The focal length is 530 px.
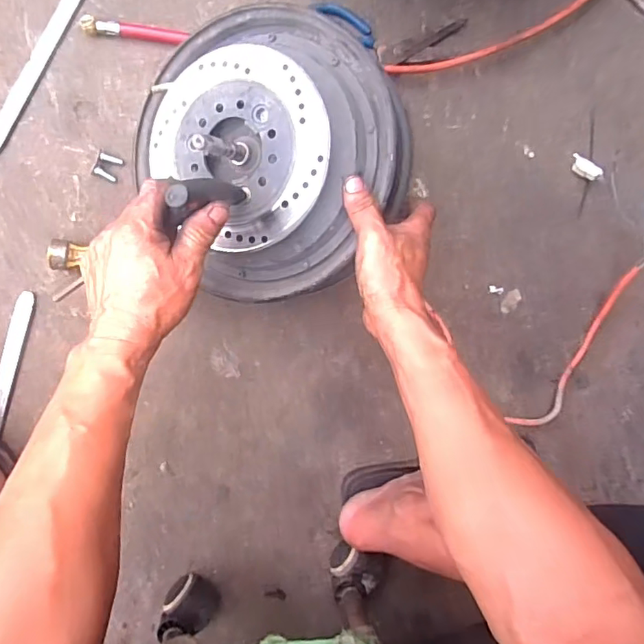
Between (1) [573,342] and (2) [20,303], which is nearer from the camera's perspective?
(2) [20,303]

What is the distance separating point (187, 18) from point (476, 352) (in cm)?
52.3

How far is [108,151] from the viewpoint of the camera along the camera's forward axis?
56.9cm

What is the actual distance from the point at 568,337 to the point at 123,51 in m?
0.638

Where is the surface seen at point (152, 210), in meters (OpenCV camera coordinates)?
(-0.117, -0.077, 0.350)

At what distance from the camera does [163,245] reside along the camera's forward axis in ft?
1.143

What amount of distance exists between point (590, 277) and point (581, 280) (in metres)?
0.011

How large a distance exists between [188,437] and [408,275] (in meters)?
0.326

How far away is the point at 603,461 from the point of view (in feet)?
2.313

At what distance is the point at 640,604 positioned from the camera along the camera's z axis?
284mm

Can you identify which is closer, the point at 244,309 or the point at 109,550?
the point at 109,550

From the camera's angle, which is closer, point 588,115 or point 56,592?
point 56,592

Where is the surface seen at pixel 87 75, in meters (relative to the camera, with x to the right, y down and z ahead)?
(-0.265, -0.279, 0.557)

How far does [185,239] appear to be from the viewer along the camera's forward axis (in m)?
0.360

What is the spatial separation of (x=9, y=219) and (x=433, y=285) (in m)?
0.494

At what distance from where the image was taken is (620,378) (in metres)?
0.710

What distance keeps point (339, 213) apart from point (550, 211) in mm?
359

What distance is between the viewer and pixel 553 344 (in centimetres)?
70.2

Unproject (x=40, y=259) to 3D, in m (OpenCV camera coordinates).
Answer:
(-0.310, -0.070, 0.554)

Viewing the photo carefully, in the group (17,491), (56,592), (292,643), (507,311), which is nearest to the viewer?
(56,592)

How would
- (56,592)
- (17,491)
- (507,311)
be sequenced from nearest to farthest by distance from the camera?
(56,592) < (17,491) < (507,311)

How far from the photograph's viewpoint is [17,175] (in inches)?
21.61

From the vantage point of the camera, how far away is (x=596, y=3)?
2.196 feet
